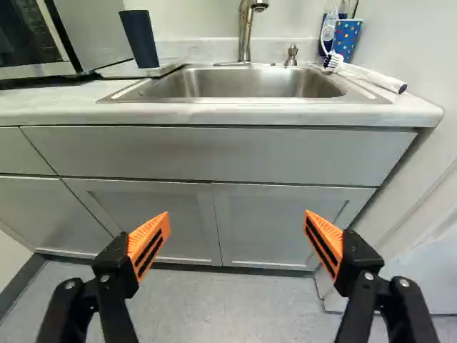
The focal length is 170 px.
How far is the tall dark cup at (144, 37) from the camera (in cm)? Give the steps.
True span ≈ 7.7 cm
Opposite edges: (128, 41), (153, 36)
Apparent span = √((153 - 128)² + (41 - 36)²) = 25 px
Depth = focal length × true span / apparent span = 170 × 7.7 / 25 = 52.4 cm
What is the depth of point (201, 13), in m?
0.71
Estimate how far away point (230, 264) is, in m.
0.87
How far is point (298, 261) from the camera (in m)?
0.81
